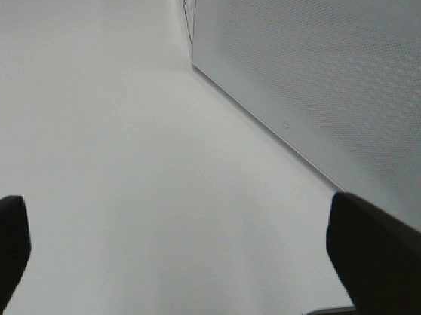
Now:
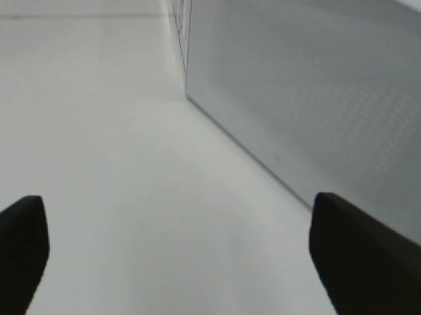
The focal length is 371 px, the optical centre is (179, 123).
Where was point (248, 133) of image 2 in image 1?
[256, 105]
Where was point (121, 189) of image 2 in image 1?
[128, 161]
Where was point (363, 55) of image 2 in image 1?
[379, 18]
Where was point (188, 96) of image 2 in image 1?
[194, 65]
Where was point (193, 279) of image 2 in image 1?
[201, 248]
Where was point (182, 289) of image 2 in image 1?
[191, 258]
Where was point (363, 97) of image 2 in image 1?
[377, 63]
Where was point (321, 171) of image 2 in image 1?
[331, 141]
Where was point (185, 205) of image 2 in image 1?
[193, 176]
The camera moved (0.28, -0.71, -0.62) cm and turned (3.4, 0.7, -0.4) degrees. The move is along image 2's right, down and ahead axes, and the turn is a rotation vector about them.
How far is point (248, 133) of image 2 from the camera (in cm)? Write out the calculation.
Same point in image 1: (256, 105)
Lens distortion: small
Corrected for the turn = (256, 105) rotated by (-3.4, -0.7, 0.4) degrees = (251, 128)
Shift in y = 128 - 133 = -5 px, too small to triangulate
Depth ≈ 45.6 cm
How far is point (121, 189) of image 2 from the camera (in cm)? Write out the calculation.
Same point in image 1: (128, 161)
Lens distortion: small
Corrected for the turn = (128, 161) rotated by (-3.4, -0.7, 0.4) degrees = (123, 183)
Shift in y = 183 - 189 = -6 px, too small to triangulate
Depth ≈ 43.2 cm
